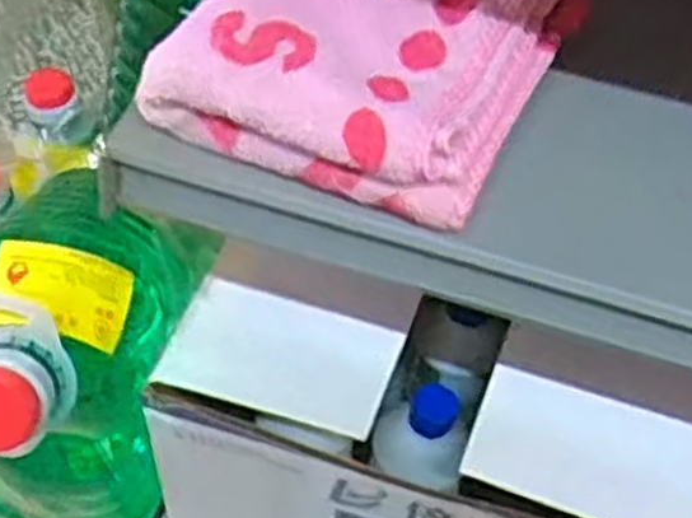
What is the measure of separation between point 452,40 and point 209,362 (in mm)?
228

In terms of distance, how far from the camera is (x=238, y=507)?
0.643 metres

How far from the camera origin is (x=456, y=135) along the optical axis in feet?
1.440

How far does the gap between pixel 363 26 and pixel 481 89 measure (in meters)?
0.066

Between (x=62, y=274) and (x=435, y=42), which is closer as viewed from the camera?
(x=435, y=42)

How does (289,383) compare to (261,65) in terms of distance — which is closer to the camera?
(261,65)

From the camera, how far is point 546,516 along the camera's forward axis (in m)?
0.531

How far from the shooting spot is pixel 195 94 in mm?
461

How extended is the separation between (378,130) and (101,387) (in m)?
0.367

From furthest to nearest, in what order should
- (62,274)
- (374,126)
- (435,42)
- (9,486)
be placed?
(9,486) → (62,274) → (435,42) → (374,126)

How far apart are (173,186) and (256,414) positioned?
144 millimetres

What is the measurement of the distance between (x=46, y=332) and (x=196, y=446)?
129 millimetres

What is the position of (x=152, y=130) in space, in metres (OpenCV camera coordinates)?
(-0.093, -0.061, 0.489)

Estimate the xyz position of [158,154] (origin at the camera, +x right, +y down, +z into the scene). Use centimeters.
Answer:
(-9.1, -5.0, 49.2)

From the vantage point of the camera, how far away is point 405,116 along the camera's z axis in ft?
1.447

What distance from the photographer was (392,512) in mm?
577

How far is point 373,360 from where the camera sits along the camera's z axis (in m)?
0.591

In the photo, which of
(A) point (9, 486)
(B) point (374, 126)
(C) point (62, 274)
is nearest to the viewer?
(B) point (374, 126)

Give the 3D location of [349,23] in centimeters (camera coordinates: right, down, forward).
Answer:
(0.1, -11.1, 49.2)

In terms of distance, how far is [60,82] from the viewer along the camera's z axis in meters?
0.856

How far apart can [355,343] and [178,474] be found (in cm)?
14.3

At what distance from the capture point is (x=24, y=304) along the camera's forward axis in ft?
1.657

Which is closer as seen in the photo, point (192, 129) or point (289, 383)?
point (192, 129)
